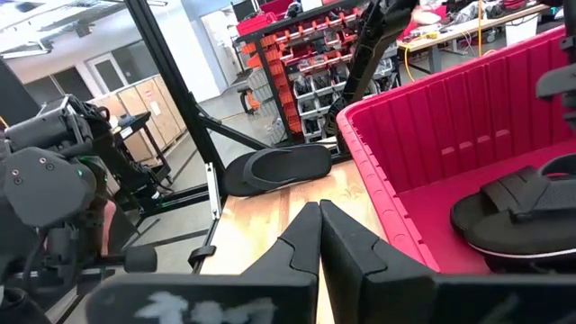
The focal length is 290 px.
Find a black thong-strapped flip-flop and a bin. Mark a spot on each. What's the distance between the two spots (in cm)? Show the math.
Black thong-strapped flip-flop: pixel (266, 169), depth ≈ 73.5 cm
Bin: pixel (451, 130), depth ≈ 51.0 cm
Difference in the image plane ≈ 35.0 cm
Depth difference = 73.5 - 51.0 = 22.5 cm
Distance = √(difference in the image plane² + depth difference²) = √(35.0² + 22.5²) = 41.6 cm
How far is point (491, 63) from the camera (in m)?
0.460
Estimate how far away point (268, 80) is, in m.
2.690
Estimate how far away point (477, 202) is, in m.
0.442
